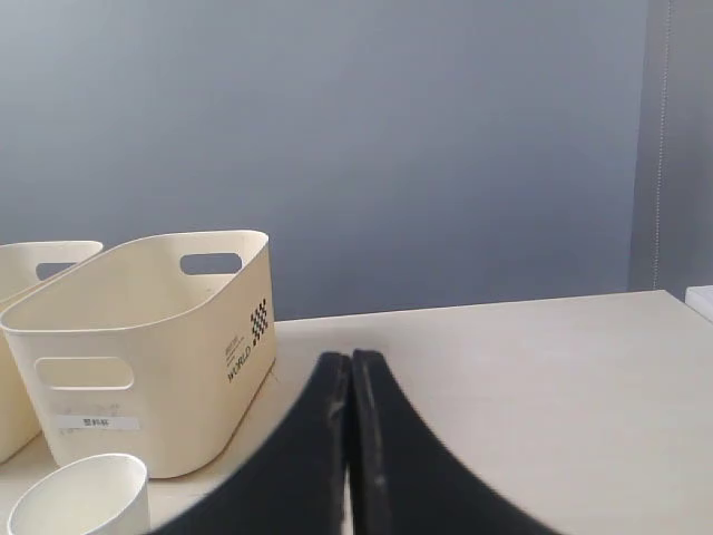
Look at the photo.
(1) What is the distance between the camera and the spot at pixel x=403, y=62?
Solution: Roughly 91.4 cm from the viewpoint.
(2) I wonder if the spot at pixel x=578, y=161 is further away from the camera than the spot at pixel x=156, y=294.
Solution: yes
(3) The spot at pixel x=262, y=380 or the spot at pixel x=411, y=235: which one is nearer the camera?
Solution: Going with the spot at pixel x=262, y=380.
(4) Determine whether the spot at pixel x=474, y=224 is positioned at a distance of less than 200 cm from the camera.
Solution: yes
